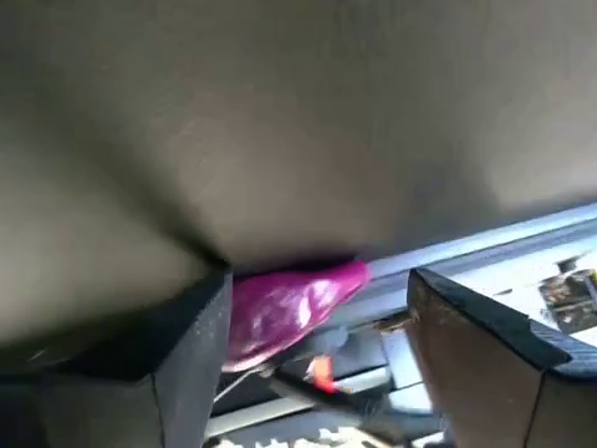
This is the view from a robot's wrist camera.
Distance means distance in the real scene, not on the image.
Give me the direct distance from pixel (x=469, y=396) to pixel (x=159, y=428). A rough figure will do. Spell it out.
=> two inches
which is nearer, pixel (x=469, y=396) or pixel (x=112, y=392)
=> pixel (x=112, y=392)
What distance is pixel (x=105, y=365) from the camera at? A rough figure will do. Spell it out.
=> two inches
